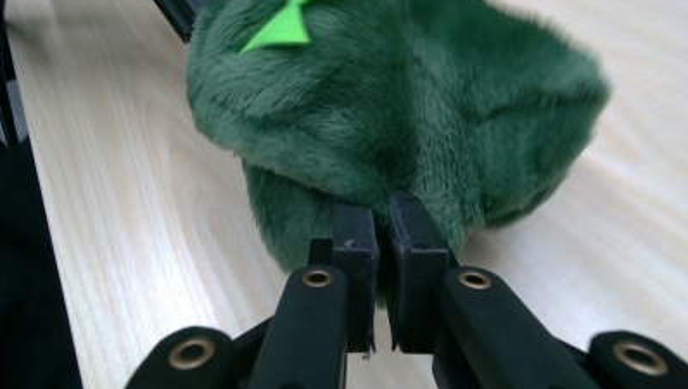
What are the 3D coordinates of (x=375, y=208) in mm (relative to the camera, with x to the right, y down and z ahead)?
(8, 3, 94)

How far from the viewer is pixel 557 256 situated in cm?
14.9

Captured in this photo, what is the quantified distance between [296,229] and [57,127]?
7.87 inches

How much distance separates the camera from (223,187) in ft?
0.596

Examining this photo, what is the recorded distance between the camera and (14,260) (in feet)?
0.808

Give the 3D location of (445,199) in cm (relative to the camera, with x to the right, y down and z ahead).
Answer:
(2.6, 0.1, 9.7)

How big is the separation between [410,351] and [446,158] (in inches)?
1.88

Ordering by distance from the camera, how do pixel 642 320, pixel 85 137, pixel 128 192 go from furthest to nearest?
pixel 85 137, pixel 128 192, pixel 642 320

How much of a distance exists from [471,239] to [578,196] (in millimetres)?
51

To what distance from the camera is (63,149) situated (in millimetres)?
208

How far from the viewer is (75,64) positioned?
250 millimetres

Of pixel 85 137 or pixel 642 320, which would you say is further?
pixel 85 137

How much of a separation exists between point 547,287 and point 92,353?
0.584 ft

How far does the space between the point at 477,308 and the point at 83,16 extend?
35.3 cm

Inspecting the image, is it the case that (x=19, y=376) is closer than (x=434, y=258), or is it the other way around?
(x=434, y=258)

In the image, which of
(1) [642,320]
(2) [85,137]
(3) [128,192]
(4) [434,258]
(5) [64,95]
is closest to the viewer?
(4) [434,258]

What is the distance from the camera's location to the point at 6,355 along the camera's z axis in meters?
0.218

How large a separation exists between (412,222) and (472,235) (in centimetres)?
8.5

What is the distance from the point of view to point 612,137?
0.576 feet

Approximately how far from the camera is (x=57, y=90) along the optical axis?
0.237 meters

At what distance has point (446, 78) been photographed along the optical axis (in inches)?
4.59

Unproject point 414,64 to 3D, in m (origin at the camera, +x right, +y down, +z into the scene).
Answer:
(0.020, -0.038, 0.109)

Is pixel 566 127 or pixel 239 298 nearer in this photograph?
pixel 566 127
